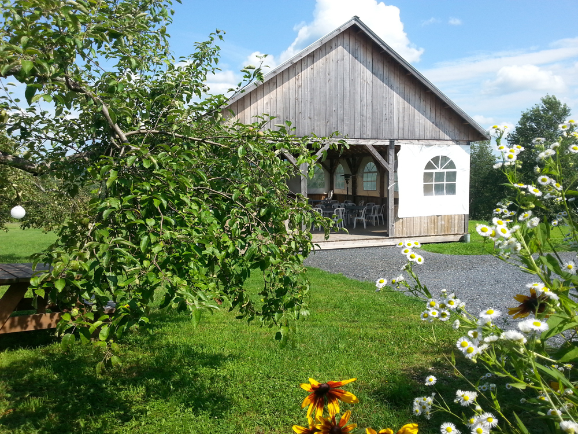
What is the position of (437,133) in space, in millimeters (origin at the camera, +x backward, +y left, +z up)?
(-12508, -4131, 2318)

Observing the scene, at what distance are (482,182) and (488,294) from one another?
3400cm

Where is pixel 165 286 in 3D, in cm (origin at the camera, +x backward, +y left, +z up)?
(-182, 50, -28)

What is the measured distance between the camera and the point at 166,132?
285 cm

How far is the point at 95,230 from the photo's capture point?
199cm

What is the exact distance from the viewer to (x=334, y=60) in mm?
11352

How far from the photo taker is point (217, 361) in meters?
4.19

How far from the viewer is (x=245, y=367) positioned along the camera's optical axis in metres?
3.99

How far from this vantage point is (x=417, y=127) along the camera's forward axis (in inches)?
482

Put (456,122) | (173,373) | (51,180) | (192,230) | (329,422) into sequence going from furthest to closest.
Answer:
1. (456,122)
2. (51,180)
3. (173,373)
4. (192,230)
5. (329,422)

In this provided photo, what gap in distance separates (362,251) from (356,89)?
13.6ft

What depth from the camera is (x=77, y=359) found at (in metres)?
4.39

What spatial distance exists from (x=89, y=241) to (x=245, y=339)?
306 centimetres

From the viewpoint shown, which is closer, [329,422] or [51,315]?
[329,422]

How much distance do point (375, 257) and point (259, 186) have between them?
8017 mm

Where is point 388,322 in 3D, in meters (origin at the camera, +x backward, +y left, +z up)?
(-5.36, -1.18, -1.25)

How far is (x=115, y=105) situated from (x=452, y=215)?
1194 cm

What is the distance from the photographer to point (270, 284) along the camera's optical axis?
290 cm

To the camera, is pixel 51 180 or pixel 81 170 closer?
pixel 81 170

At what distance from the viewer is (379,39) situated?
1145 centimetres

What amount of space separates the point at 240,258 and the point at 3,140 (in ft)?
11.3

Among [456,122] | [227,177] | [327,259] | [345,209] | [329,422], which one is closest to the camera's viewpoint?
[329,422]

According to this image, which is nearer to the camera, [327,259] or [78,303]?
[78,303]
